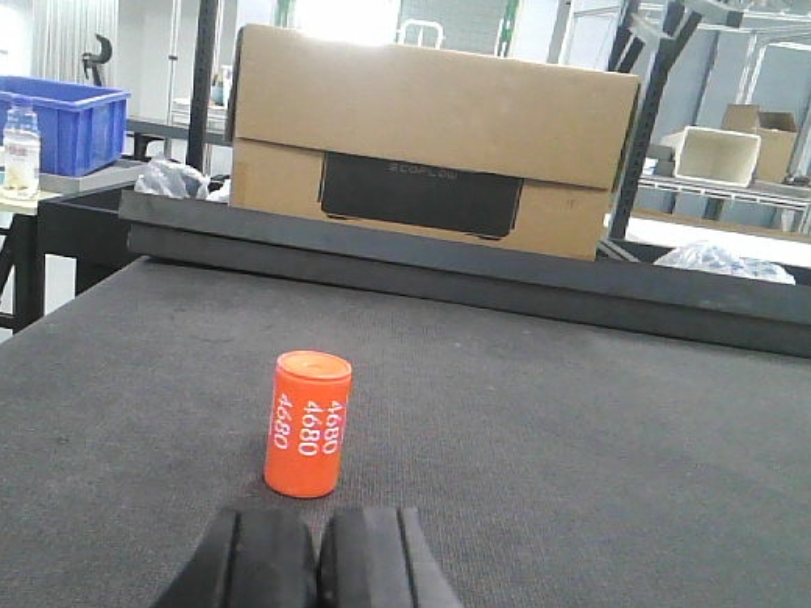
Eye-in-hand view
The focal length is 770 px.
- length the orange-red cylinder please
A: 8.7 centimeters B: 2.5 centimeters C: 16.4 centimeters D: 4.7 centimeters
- A: 8.7 centimeters
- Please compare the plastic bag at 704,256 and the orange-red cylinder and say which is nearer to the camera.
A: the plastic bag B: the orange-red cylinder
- B: the orange-red cylinder
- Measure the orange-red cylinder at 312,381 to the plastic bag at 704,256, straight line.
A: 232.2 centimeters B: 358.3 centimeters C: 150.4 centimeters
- C: 150.4 centimeters
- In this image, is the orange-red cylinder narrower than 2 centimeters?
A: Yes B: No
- B: No
